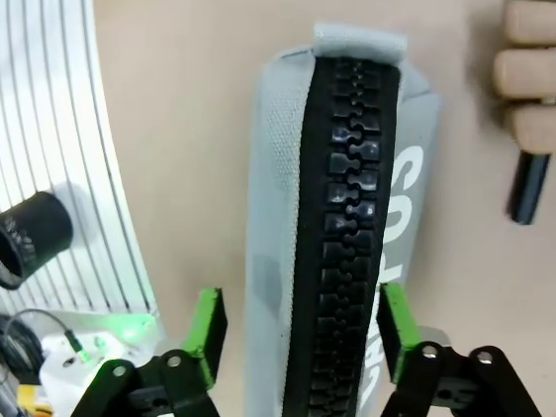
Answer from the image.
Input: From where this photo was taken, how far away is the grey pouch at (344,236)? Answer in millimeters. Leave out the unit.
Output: 103
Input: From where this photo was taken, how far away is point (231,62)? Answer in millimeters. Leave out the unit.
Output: 169
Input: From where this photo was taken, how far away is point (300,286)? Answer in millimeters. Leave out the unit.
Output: 108
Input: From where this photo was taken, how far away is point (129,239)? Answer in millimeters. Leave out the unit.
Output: 382
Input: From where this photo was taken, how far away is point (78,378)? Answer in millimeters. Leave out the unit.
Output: 367
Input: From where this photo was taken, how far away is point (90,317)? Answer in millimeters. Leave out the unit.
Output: 424
